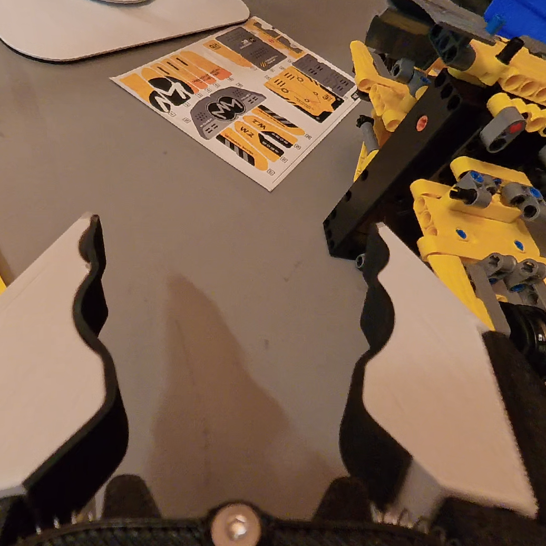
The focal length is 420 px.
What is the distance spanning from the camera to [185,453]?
16.1cm

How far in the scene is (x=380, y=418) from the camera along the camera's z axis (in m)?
0.07

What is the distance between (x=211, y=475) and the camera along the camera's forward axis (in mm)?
161

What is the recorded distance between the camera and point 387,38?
0.590ft

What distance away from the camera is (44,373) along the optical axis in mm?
75

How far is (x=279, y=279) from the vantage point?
8.85 inches

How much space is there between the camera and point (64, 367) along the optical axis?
3.00 inches

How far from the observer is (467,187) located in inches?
6.84
